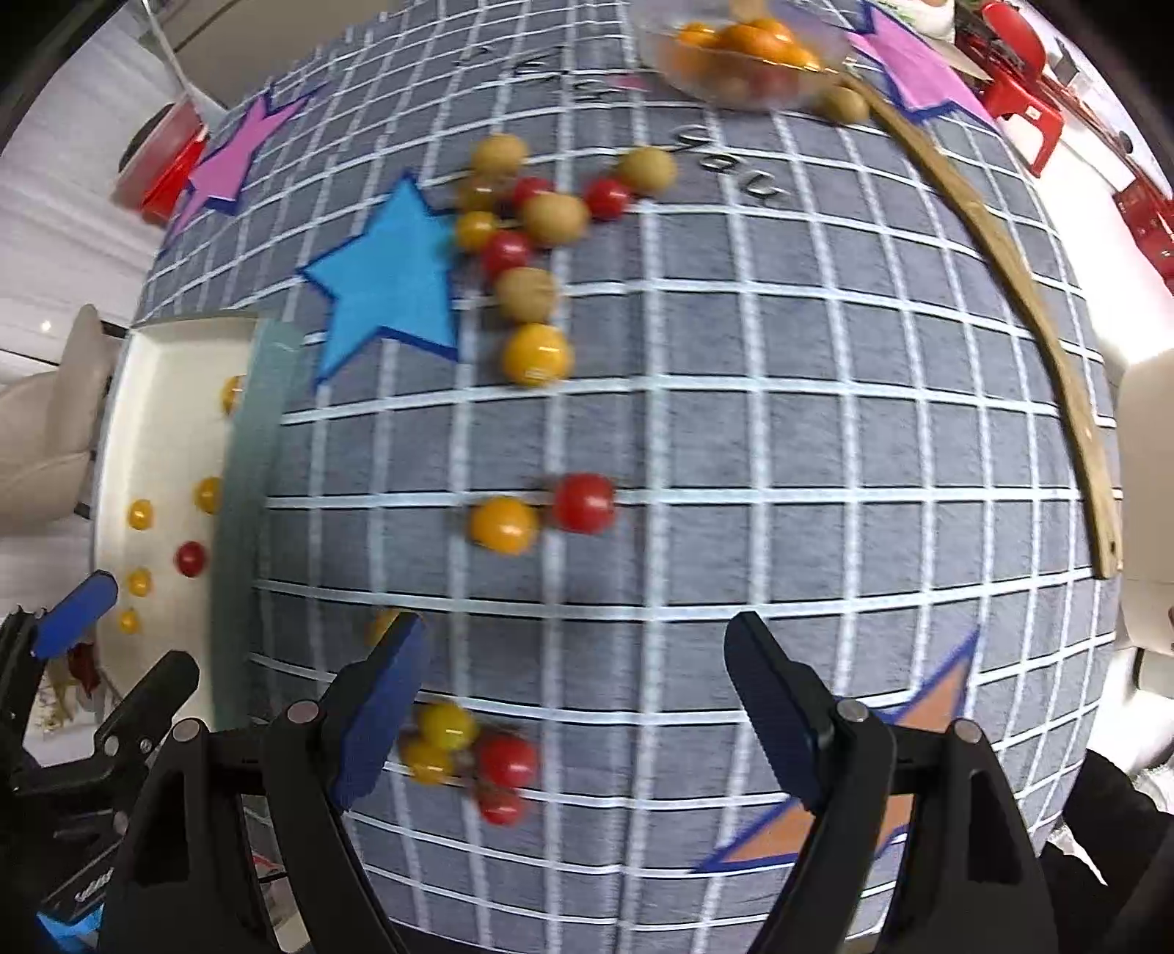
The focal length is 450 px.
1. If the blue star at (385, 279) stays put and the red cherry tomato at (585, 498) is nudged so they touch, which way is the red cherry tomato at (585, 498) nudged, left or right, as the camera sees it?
left
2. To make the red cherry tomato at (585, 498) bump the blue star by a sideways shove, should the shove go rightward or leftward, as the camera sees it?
leftward
